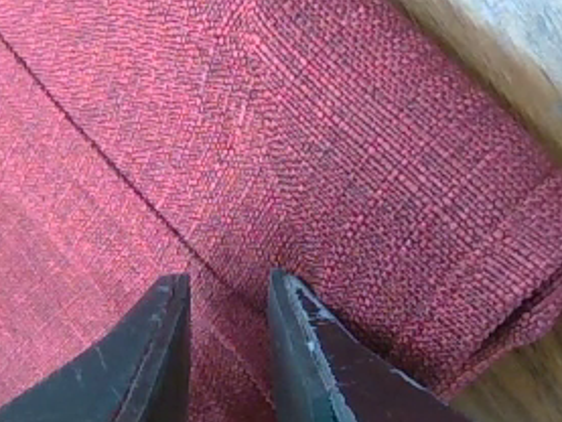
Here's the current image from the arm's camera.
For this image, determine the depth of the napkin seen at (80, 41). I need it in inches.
6.1 inches.

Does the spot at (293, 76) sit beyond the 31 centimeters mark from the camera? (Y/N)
N.

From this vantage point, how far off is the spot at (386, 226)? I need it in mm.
123 millimeters.

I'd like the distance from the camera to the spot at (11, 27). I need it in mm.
167 millimeters.

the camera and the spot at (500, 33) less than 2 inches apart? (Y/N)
N.

